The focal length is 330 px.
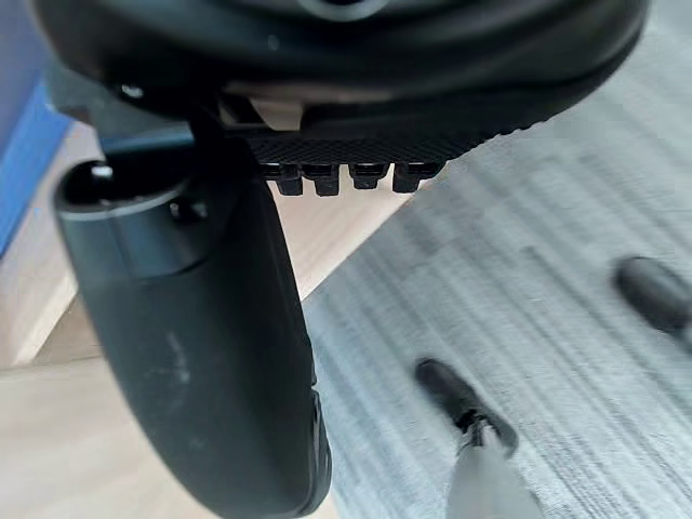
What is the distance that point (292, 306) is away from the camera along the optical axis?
0.065 meters

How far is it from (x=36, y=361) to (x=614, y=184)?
0.839 m

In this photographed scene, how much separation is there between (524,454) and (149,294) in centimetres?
68.0

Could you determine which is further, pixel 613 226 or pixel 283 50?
pixel 613 226

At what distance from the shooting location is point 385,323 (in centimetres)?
69.0

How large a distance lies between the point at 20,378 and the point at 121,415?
0.119 meters

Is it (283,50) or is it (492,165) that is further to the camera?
(492,165)

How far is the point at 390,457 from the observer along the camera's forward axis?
665mm

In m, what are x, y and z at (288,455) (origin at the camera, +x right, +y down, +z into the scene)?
(-0.013, 0.038, 0.065)

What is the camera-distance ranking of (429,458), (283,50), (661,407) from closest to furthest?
(283,50), (661,407), (429,458)

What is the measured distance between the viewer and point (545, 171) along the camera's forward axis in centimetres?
56.4

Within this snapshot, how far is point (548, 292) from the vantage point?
0.551 m

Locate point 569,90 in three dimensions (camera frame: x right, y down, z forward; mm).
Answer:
(40, -31, 59)

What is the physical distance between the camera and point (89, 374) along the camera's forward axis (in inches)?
16.55

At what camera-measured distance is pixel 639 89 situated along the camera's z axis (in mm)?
504

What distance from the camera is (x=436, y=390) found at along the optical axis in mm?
627

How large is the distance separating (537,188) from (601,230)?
0.388 ft

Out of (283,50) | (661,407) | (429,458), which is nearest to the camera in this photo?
(283,50)

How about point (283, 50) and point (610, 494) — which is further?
point (610, 494)

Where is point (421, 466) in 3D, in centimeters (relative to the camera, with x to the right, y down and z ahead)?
(13.4, 39.3, 63.3)

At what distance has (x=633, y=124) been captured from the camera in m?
0.508

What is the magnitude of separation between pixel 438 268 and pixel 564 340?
238 millimetres

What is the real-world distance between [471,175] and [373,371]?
17.47 inches
